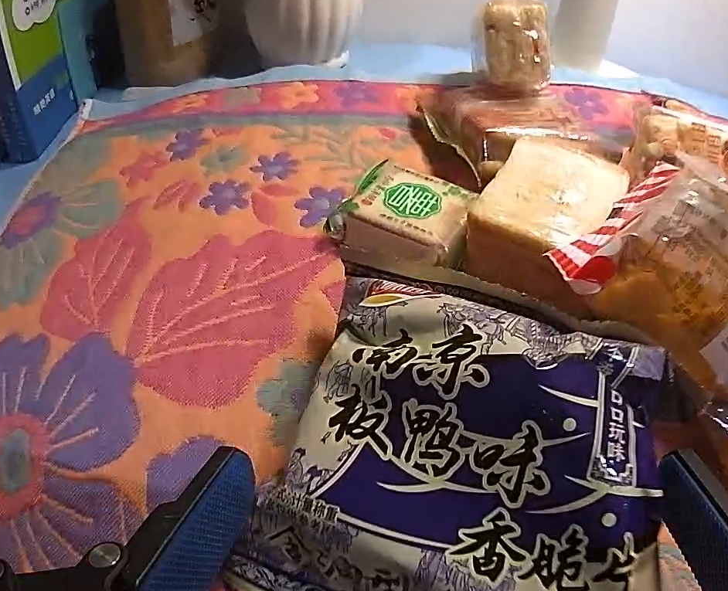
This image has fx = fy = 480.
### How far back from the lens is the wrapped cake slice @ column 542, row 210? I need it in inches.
Maybe 6.4 inches.

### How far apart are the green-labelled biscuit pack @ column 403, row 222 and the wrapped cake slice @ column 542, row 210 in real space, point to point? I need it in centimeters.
5.3 centimeters

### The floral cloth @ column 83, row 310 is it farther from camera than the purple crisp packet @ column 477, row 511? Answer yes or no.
Yes

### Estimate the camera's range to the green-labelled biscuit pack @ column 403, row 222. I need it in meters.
Close to 0.182 meters.

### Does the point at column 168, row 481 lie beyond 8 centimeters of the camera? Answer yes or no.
Yes

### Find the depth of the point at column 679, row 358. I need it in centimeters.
Close to 10.8 centimeters.

